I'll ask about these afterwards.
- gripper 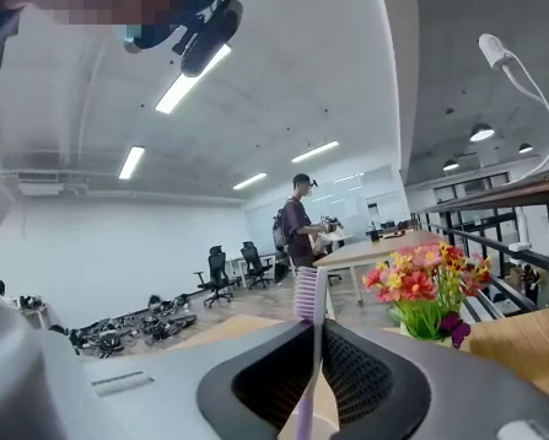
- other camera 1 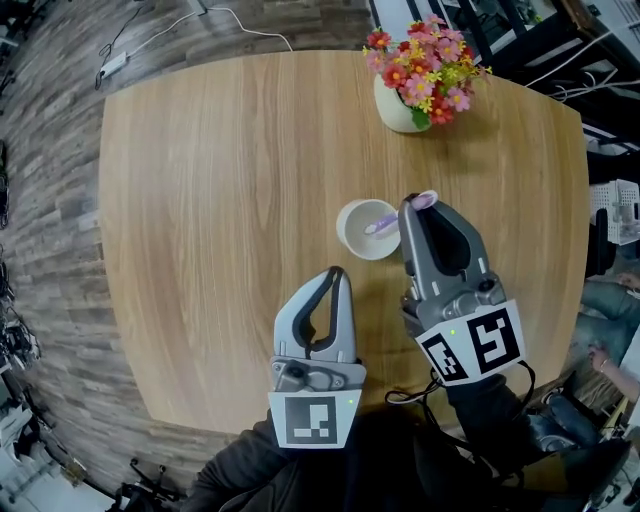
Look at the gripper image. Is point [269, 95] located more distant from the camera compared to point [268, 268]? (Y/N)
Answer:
N
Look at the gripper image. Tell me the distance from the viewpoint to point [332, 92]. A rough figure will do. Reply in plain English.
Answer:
Seen from the camera, point [332, 92] lies at a depth of 3.1 m.
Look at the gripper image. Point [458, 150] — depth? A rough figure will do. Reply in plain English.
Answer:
The estimated depth of point [458, 150] from the camera is 3.5 m.
